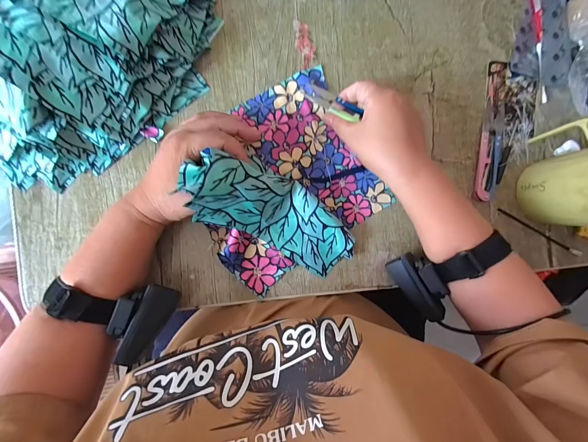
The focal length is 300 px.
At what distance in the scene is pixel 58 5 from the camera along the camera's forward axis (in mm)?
257

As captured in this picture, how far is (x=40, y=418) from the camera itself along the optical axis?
0.20 meters

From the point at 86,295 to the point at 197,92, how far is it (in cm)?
22.8

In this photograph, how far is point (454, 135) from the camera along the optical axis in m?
0.34

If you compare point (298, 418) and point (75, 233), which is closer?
point (298, 418)

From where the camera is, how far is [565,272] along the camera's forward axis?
28.99 inches

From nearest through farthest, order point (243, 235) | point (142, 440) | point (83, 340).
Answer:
point (142, 440) < point (83, 340) < point (243, 235)

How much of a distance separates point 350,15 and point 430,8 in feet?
0.31

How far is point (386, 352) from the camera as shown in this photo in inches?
8.46

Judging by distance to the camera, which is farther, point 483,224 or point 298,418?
point 483,224

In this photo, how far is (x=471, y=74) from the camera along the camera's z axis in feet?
1.13

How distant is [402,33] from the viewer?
0.34m

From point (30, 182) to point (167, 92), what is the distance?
0.564 ft

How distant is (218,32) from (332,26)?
0.419 feet

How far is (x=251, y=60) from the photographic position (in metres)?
0.33

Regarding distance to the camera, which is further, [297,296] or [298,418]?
[297,296]

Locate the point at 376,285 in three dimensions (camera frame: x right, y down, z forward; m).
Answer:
(0.094, 0.074, 0.339)

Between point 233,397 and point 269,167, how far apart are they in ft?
0.72

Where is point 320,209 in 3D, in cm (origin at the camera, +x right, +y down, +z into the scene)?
(2.8, -1.2, 31.3)

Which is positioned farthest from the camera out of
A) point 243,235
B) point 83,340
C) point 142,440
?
point 243,235

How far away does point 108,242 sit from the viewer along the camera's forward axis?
258mm

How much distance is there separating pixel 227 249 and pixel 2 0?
29.0cm

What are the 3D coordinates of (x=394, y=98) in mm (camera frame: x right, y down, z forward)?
(93, -113, 272)
